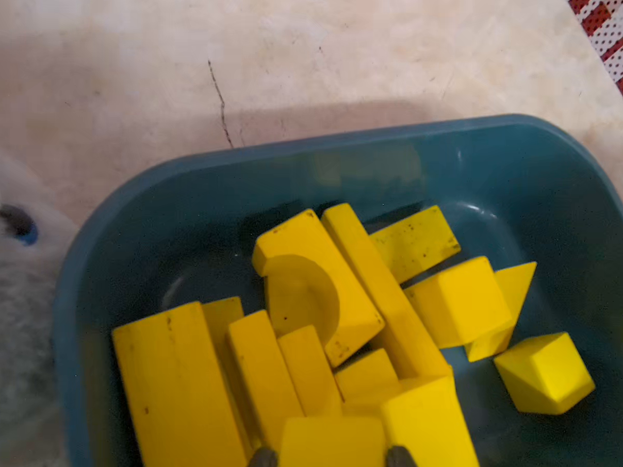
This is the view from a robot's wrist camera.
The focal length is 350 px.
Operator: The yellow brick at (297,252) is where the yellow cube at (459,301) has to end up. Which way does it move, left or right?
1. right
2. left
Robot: 2.
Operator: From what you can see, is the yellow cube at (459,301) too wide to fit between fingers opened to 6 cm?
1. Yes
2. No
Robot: 2.
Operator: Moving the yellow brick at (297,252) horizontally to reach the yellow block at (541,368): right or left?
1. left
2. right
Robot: 2.
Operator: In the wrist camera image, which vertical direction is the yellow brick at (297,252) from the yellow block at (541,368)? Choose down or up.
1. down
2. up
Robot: 2.
